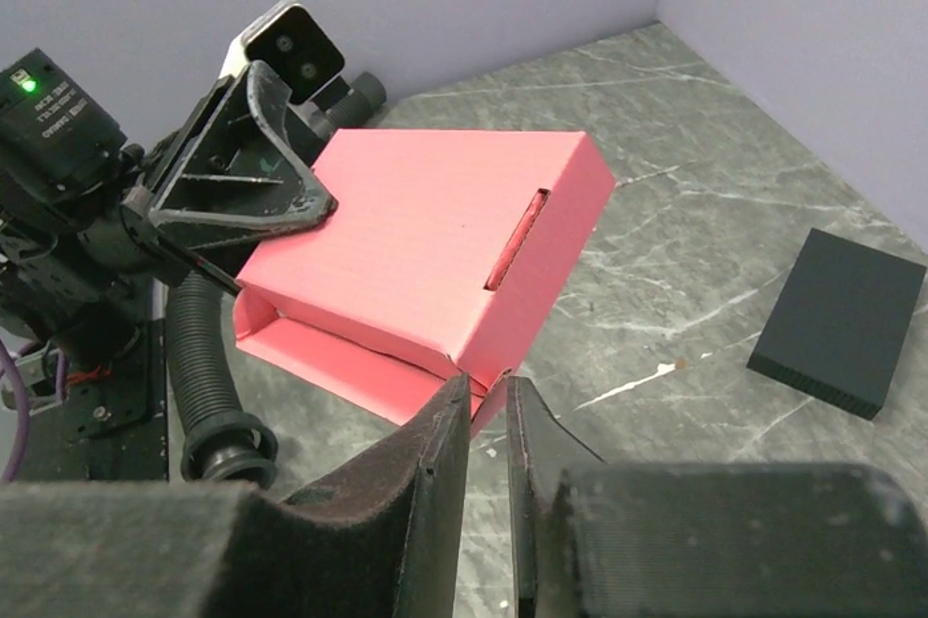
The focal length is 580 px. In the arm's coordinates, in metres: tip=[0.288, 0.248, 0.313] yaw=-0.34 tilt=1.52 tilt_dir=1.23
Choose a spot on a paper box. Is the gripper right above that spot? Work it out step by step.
Paper box: at (394, 299)
Going straight down, the gripper lands at: (539, 613)
Offset right in the picture ≈ -0.030 m
Offset up in the picture ≈ 0.033 m
Picture right, in the arm's axes = (cos(yaw), sin(yaw)) = (cos(-0.34), sin(-0.34)) = (0.943, -0.333)
Picture up, in the arm's axes = (-sin(yaw), cos(yaw)) = (0.333, 0.943)
Move = offset right * picture right + offset up * picture up = -0.030 * (0.943, -0.333) + 0.033 * (0.333, 0.943) = (-0.017, 0.041) m
Target = tip + move = (0.288, 0.248) + (-0.017, 0.041) = (0.271, 0.289) m
Length of the move = sqrt((-0.017)^2 + 0.041^2) = 0.044 m
Lined up (within 0.02 m)? 0.044 >= 0.02, so no
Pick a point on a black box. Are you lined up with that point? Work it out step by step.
Black box: at (831, 339)
Going straight down, the gripper lands at: (539, 613)
Offset right in the picture ≈ 0.244 m
Offset up in the picture ≈ 0.192 m
Picture right, in the arm's axes = (cos(yaw), sin(yaw)) = (cos(-0.34), sin(-0.34)) = (0.943, -0.333)
Picture up, in the arm's axes = (-sin(yaw), cos(yaw)) = (0.333, 0.943)
Move = offset right * picture right + offset up * picture up = 0.244 * (0.943, -0.333) + 0.192 * (0.333, 0.943) = (0.294, 0.100) m
Target = tip + move = (0.288, 0.248) + (0.294, 0.100) = (0.582, 0.348) m
Length of the move = sqrt(0.294^2 + 0.100^2) = 0.311 m
Lined up (within 0.02 m)? 0.311 >= 0.02, so no
